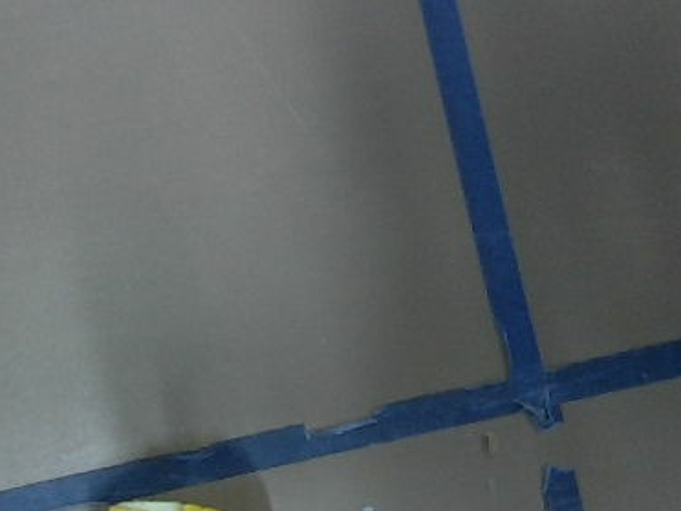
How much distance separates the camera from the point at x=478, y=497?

23.3 cm, roughly.

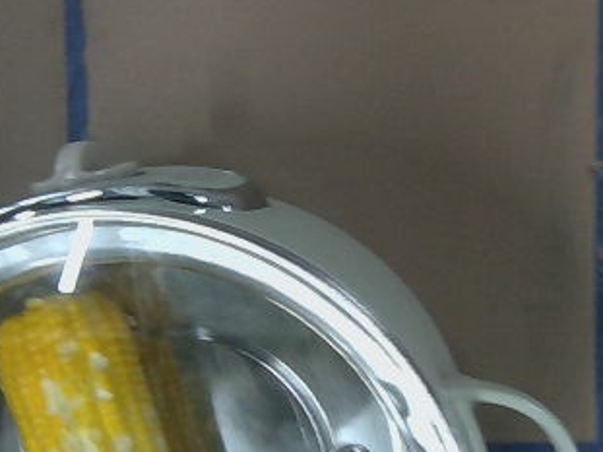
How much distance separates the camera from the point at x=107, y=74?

42.2 cm, roughly.

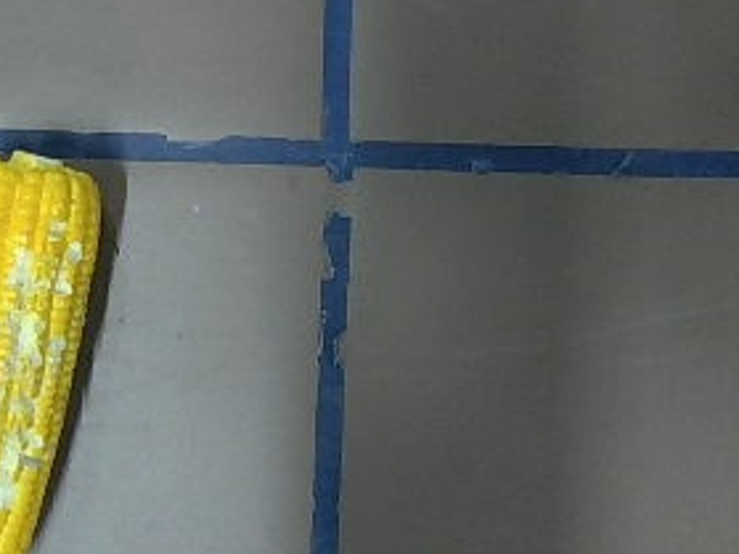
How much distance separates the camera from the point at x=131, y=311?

45.0 cm, roughly.

